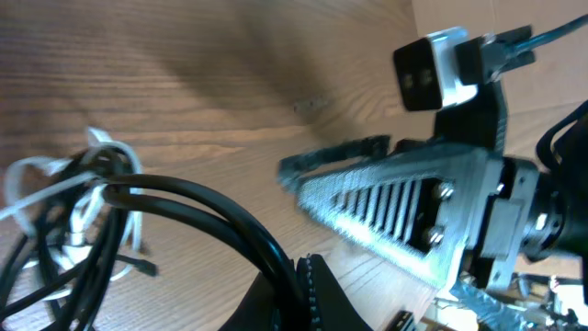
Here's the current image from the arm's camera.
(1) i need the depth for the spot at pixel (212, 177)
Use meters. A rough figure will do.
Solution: 0.33m
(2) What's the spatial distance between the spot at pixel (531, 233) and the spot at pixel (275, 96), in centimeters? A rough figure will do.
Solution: 32cm
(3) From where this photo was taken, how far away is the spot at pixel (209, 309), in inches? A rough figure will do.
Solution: 12in
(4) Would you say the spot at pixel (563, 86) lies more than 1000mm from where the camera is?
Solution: no
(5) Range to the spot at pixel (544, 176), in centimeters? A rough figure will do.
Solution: 17cm
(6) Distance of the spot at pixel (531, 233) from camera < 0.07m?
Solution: no
